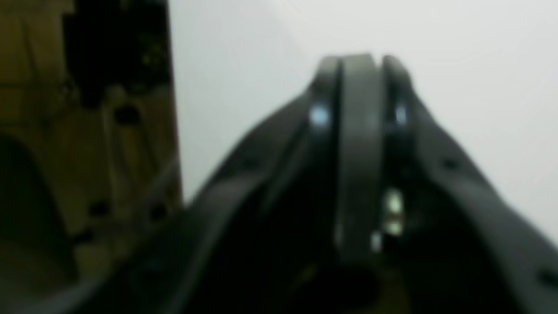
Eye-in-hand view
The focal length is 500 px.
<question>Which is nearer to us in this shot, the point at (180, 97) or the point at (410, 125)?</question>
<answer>The point at (410, 125)</answer>
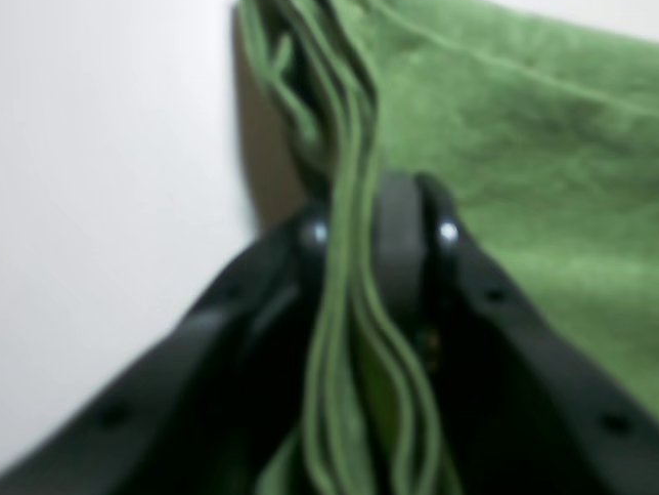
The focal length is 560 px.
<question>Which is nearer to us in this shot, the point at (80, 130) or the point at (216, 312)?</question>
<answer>The point at (216, 312)</answer>
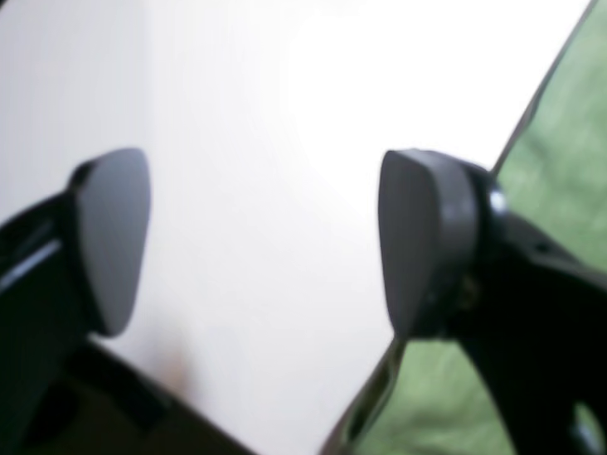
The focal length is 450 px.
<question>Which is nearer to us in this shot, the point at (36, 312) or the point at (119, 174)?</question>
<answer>The point at (36, 312)</answer>
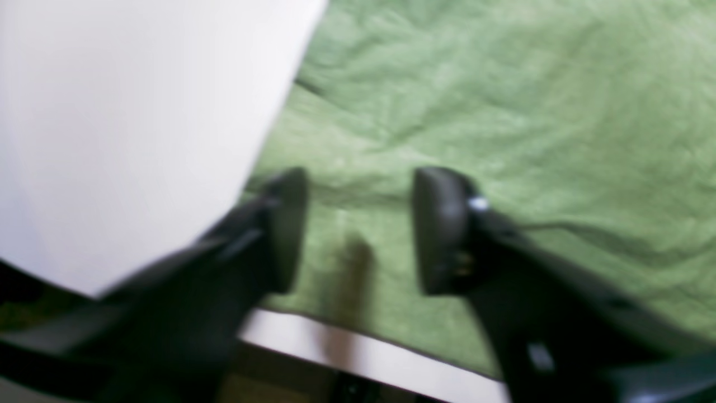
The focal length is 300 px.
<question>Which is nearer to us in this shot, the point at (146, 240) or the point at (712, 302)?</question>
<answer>The point at (146, 240)</answer>
